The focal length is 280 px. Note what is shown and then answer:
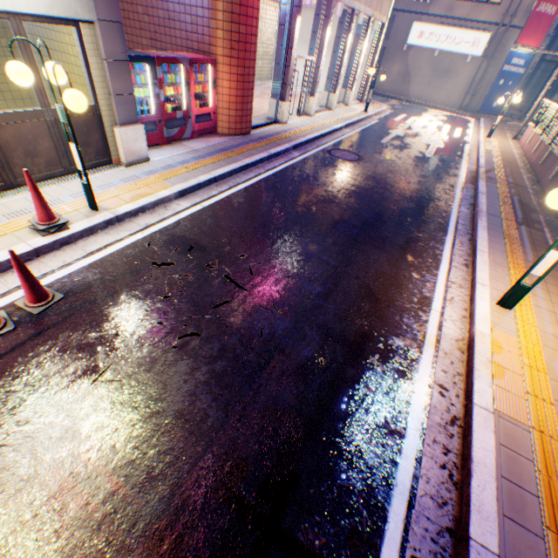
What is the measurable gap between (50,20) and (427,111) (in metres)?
26.9

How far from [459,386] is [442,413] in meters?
0.56

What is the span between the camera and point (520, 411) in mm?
3303

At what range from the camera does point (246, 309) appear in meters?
4.18

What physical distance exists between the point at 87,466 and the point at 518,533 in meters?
3.85

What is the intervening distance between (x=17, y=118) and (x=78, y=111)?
204cm

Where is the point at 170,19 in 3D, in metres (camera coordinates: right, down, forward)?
(-3.29, -7.86, 8.45)

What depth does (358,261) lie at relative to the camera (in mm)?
5551

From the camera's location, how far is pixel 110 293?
4.05 meters

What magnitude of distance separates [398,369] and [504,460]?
1312 mm

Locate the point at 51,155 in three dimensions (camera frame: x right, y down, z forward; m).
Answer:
(-4.51, -2.44, 5.52)

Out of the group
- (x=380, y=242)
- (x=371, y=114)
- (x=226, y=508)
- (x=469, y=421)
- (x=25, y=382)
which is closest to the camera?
(x=226, y=508)

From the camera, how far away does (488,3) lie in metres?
21.6

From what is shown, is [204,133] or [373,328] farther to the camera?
[204,133]

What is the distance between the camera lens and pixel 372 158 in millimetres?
10992

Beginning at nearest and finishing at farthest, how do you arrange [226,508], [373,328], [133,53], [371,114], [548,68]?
[226,508] → [373,328] → [133,53] → [371,114] → [548,68]

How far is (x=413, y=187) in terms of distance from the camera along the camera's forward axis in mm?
9133

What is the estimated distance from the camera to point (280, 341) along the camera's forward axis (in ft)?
12.6

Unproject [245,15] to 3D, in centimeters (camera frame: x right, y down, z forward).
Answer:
(-95, -743, 786)

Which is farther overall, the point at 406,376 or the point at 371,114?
the point at 371,114

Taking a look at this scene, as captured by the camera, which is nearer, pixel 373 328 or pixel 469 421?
pixel 469 421

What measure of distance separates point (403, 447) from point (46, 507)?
3329mm

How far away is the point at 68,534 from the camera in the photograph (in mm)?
2188
